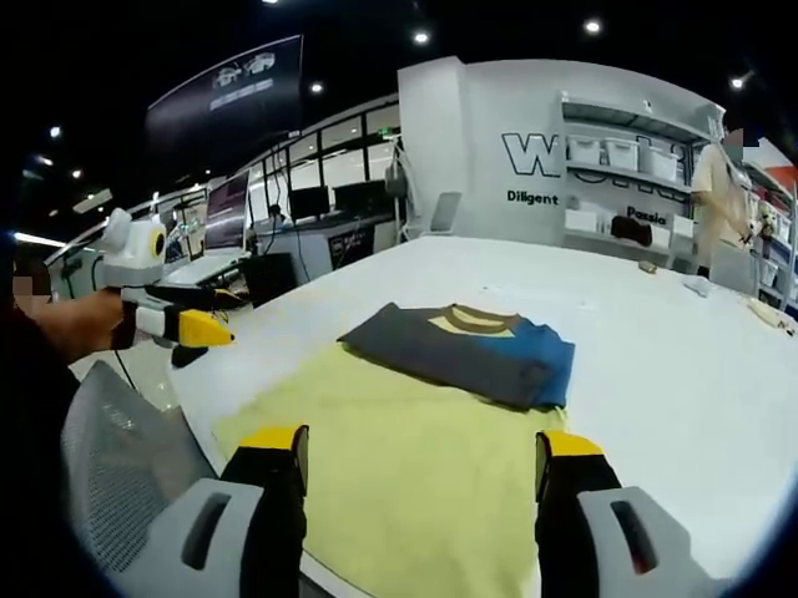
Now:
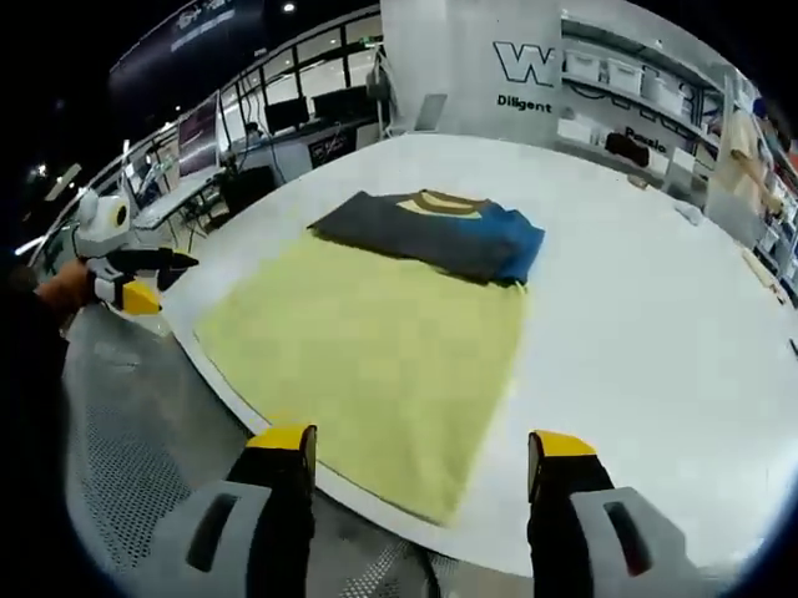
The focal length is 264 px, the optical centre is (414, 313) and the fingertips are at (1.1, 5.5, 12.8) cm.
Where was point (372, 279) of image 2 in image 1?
[410, 407]
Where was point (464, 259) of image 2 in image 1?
[503, 386]
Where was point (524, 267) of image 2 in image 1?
[561, 389]
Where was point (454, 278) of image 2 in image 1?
[495, 407]
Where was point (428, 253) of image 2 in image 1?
[466, 380]
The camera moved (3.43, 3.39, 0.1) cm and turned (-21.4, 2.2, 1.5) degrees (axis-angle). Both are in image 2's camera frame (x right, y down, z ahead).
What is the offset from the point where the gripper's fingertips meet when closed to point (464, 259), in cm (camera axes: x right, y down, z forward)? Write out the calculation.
Match in image 1: (503, 386)
Lens distortion: too large to triangulate
Depth by eye ≈ 30.2 cm
Right of the camera ≈ 5.9 cm
Down from the camera ≈ -6.3 cm
Offset = (right, down, depth) - fingertips = (5.9, -6.3, 30.2) - (1.1, 5.5, 12.8) = (4.8, -11.8, 17.4) cm
Would closing now pinch that exact spot? no
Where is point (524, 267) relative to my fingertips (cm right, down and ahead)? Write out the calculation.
Match in image 1: (561, 389)
Lens distortion: too large to triangulate
Depth by eye ≈ 27.9 cm
Right of the camera ≈ 12.5 cm
Down from the camera ≈ -5.2 cm
Offset = (right, down, depth) - fingertips = (12.5, -5.2, 27.9) - (1.1, 5.5, 12.8) = (11.4, -10.7, 15.1) cm
Would closing now pinch that exact spot? no
